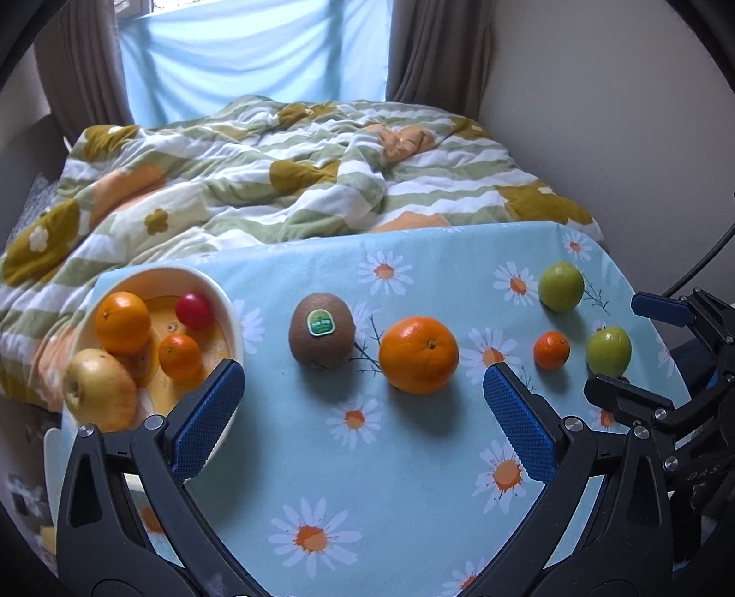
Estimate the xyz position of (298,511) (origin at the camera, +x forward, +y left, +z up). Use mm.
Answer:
(155, 47, -152)

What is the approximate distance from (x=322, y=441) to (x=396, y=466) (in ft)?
0.184

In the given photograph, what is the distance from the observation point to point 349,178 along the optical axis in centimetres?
53.6

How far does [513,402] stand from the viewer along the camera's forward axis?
0.084 meters

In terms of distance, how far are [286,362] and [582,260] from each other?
15.37 inches

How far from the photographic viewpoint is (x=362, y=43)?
0.935 meters

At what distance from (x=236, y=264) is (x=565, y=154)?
1014 mm

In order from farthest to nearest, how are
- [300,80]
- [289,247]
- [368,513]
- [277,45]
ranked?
1. [300,80]
2. [277,45]
3. [289,247]
4. [368,513]

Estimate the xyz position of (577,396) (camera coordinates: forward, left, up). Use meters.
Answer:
(0.209, -0.204, -0.099)

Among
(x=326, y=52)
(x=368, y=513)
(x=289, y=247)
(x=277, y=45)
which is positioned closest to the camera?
(x=368, y=513)

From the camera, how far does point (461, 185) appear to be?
674mm

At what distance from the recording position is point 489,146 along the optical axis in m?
0.791

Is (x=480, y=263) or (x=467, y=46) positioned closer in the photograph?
(x=480, y=263)

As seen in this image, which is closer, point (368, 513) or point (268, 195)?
point (368, 513)

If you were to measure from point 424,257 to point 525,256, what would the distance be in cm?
13.4

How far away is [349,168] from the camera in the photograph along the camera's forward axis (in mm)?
585

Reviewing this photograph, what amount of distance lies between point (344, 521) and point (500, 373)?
154 mm

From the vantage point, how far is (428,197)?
25.05 inches

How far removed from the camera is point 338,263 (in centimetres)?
27.7

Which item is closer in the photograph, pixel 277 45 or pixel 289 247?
pixel 289 247

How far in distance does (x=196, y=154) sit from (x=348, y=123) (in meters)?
0.494

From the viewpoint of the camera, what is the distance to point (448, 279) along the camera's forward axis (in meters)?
0.276

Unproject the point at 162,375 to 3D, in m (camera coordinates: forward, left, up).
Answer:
(0.190, 0.174, -0.069)
